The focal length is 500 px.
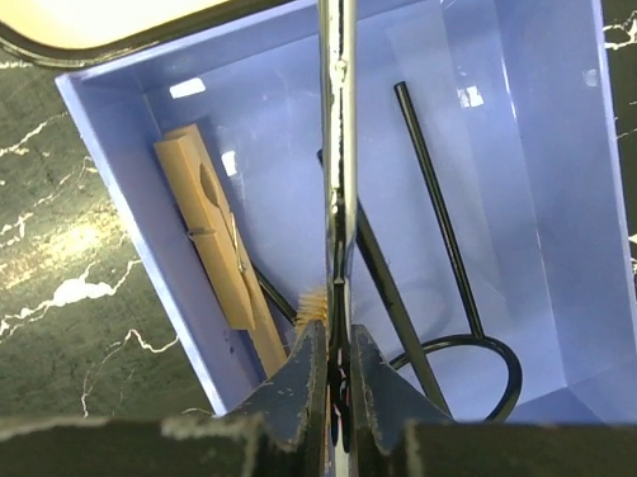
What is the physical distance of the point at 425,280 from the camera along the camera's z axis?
24.8 cm

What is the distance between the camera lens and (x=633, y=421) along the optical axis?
0.684 feet

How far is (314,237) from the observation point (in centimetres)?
23.8

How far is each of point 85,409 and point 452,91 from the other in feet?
0.782

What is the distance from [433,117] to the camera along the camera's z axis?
0.230 metres

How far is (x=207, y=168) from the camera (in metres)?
0.212

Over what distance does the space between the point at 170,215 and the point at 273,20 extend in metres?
0.084

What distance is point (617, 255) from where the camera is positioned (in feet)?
0.602

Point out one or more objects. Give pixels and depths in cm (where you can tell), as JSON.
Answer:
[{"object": "thin metal stem", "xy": [338, 112]}, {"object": "wooden holder", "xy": [218, 245], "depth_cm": 21.2}, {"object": "blue bin", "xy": [529, 150], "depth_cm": 23.0}]

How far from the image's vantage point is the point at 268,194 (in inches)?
9.11

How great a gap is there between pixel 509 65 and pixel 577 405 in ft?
0.588

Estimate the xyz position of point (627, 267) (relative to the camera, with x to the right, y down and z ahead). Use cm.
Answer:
(11.7, 1.1, 18.0)

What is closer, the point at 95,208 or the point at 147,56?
the point at 147,56

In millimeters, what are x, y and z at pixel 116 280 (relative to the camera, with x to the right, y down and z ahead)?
(-96, 20, 239)

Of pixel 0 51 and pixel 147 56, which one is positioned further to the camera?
pixel 0 51

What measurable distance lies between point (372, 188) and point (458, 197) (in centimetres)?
4.3

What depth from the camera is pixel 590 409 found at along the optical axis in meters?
0.248

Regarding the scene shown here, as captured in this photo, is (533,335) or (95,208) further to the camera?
(533,335)
